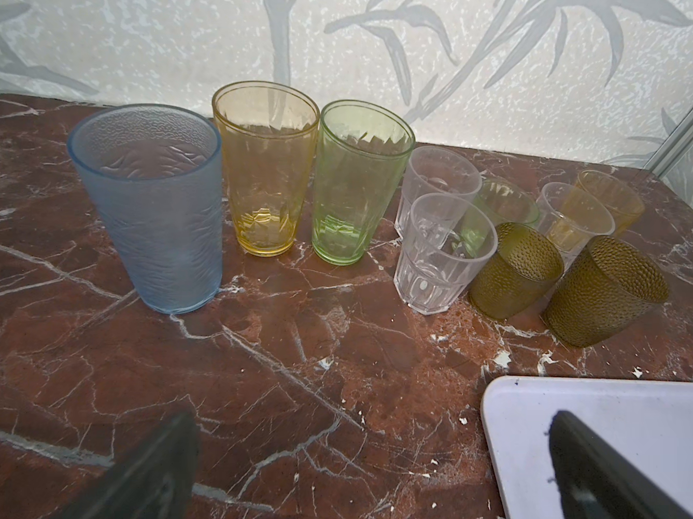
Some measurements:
(1) For the next grasp on the tall frosted blue-grey tumbler at (145, 152), shift left or shift right?
Solution: Left.
(2) gripper cam: up or down to line up with the tall frosted blue-grey tumbler at (145, 152)?
Solution: Up.
(3) Is the marble at (34, 368) leftwards compared to the claw? True or false?
Solution: True.
(4) The tall frosted blue-grey tumbler at (145, 152): how far in front of the fingers, along the direction the hand points?
Solution: ~19.8 cm.
